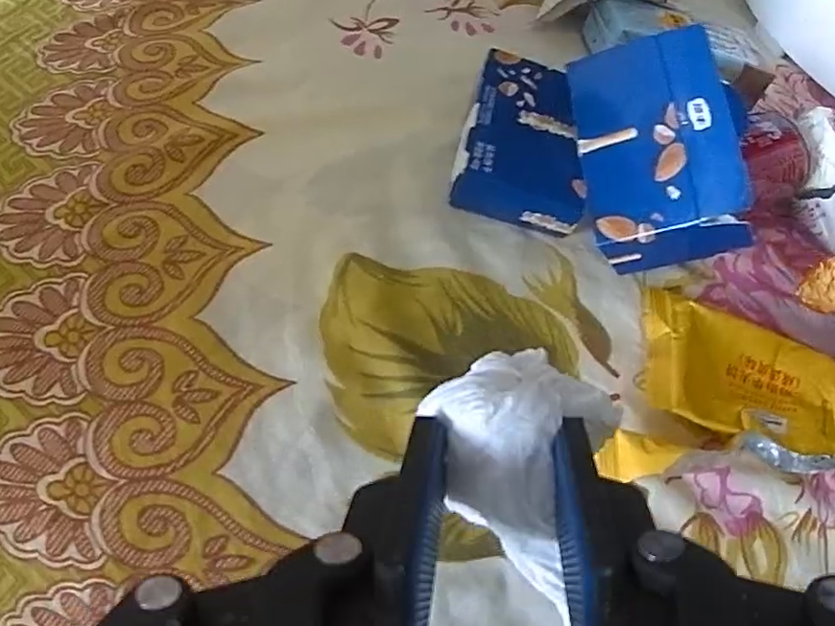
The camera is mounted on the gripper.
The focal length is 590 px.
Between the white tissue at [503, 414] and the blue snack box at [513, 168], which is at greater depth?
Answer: the blue snack box
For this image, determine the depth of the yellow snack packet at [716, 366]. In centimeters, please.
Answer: 24.7 centimetres
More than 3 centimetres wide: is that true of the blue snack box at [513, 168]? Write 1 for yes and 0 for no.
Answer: 1
